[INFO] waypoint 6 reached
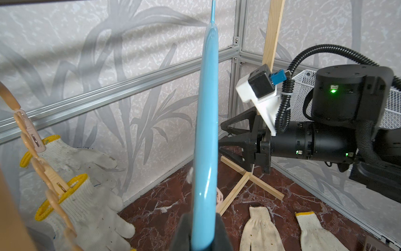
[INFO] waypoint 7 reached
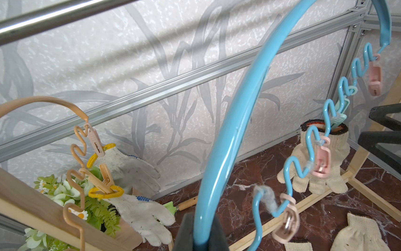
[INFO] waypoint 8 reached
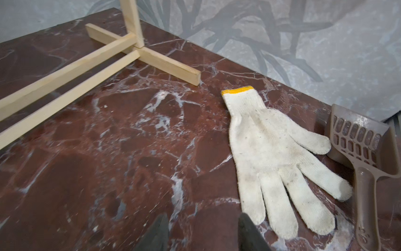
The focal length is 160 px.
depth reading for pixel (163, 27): 511 millimeters
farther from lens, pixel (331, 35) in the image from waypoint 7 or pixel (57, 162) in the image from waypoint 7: pixel (331, 35) in the image from waypoint 7
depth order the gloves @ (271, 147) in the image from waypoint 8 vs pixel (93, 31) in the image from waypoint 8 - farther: pixel (93, 31) in the image from waypoint 8
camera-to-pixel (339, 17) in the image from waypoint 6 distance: 408 millimeters
